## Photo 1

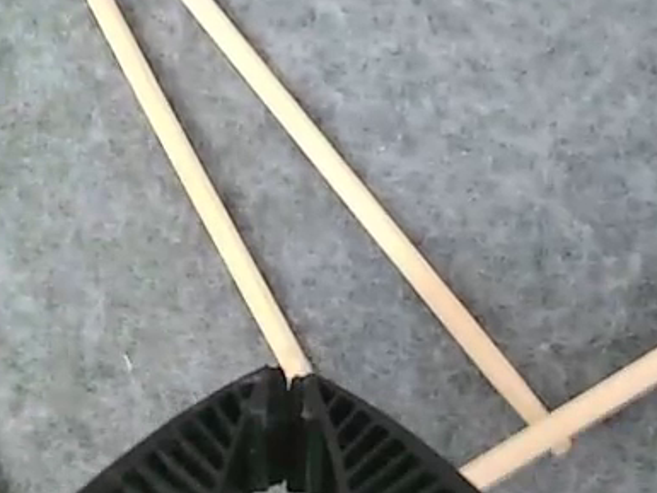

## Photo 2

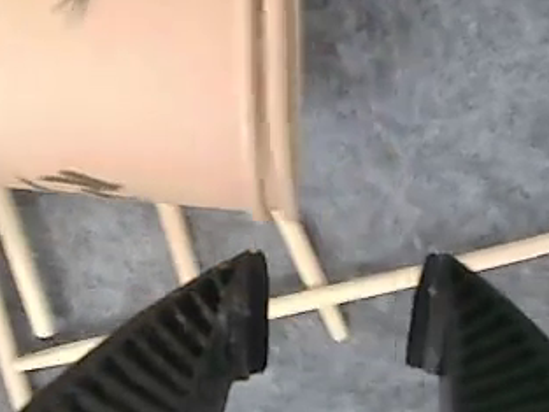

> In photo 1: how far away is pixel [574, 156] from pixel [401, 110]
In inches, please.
1.5
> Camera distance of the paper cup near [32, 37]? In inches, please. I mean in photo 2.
5.5
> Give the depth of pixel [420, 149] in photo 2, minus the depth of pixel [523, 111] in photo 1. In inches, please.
1.8
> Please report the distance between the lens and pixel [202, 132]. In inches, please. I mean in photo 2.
5.6
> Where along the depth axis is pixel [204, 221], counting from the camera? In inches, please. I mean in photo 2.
8.9
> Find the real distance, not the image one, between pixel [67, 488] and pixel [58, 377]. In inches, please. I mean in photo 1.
0.9
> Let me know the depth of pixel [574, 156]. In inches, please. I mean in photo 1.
6.5
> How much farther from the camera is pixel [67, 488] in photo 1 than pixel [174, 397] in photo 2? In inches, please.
2.7
